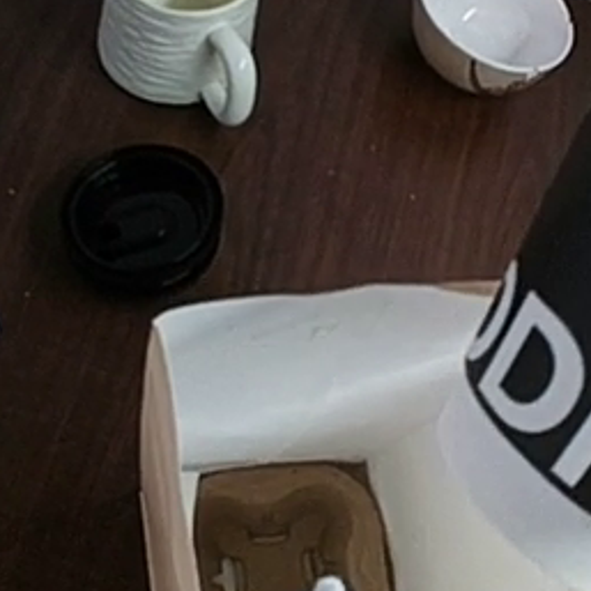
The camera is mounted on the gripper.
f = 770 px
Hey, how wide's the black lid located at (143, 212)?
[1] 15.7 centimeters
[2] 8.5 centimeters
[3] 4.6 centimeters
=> 2
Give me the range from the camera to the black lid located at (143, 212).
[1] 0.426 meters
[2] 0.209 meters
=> 1
